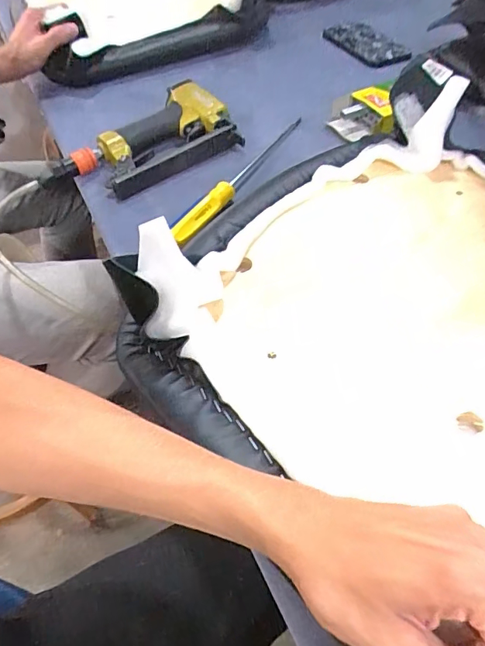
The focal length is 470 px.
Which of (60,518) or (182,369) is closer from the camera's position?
(182,369)

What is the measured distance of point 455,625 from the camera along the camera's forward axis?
0.785 feet

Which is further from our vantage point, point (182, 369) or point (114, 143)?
point (114, 143)

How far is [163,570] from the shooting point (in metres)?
0.412

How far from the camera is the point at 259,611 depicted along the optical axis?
15.68 inches

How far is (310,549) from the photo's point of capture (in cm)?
23.3

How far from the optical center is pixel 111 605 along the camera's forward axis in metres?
0.387

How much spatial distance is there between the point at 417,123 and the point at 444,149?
0.043 metres

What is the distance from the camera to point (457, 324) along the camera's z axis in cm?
39.2

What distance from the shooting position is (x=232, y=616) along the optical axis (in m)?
0.393

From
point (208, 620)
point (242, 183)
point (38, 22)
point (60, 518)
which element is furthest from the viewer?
point (60, 518)

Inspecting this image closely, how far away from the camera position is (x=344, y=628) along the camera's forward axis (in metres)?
0.221

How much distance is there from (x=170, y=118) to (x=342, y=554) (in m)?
0.562

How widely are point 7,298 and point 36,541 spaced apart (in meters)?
0.777

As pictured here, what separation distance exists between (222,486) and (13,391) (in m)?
0.122

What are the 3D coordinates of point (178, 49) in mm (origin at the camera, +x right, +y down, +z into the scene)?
(-108, -463, 789)

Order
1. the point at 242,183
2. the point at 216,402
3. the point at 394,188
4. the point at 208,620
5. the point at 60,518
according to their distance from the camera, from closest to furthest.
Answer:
the point at 216,402, the point at 208,620, the point at 394,188, the point at 242,183, the point at 60,518

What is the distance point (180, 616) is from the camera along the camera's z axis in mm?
383

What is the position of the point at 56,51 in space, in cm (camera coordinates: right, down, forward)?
(-29.4, -42.9, 73.7)

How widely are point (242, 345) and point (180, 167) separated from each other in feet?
0.979

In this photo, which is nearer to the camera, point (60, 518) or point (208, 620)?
point (208, 620)

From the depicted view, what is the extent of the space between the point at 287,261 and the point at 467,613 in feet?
0.977

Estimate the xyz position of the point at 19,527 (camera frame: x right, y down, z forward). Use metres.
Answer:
(-0.520, 0.477, 1.090)
